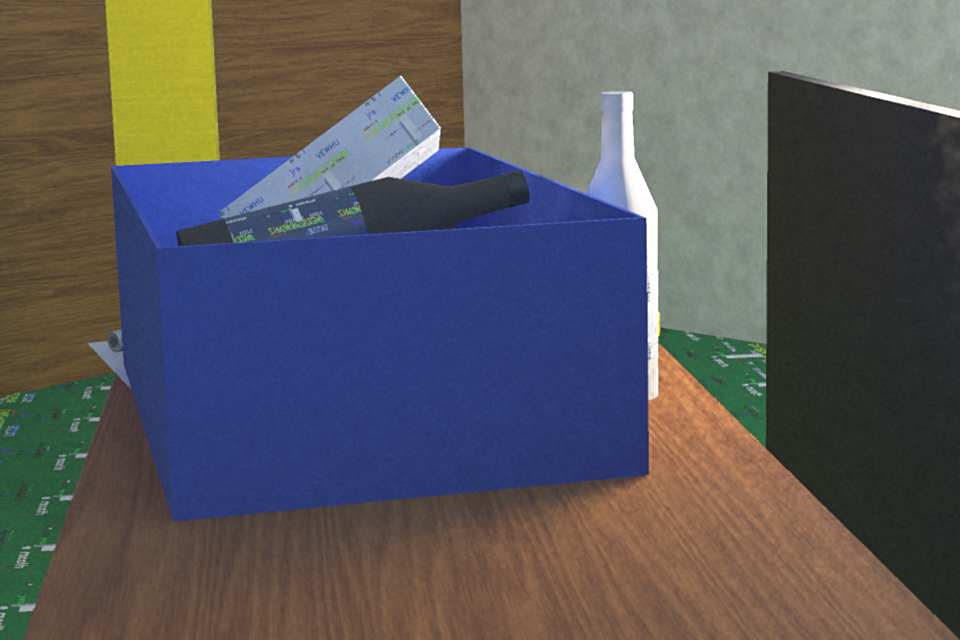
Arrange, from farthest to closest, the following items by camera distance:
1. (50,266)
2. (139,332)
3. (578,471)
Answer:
(50,266)
(139,332)
(578,471)

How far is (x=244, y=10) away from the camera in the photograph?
5.047 m

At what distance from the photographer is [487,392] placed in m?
1.524

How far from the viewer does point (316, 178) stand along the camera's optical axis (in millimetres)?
1704

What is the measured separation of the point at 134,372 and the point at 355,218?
0.409 metres

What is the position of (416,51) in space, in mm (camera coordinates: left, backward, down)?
(189, -5523, -798)

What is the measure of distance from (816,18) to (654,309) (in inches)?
122.15

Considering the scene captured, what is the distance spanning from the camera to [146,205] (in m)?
2.019

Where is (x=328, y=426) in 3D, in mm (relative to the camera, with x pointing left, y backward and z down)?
(122, -1496, 86)

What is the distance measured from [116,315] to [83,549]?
3516mm

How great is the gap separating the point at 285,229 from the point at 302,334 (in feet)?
0.366

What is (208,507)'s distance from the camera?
4.867 feet

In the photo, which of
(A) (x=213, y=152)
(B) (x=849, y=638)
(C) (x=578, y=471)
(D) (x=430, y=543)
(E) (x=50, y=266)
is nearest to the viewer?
(B) (x=849, y=638)

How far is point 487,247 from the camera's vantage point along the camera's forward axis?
1501 mm

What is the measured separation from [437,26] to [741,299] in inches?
50.49

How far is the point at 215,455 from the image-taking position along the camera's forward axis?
1477 mm

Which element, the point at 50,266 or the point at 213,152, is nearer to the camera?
the point at 213,152

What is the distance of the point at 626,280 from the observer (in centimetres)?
153.6

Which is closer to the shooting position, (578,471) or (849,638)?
(849,638)

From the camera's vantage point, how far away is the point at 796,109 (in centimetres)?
211.1

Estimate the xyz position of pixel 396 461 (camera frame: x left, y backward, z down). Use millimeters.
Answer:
(68, -1516, 115)

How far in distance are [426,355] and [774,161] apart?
839 mm

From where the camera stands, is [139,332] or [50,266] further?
[50,266]
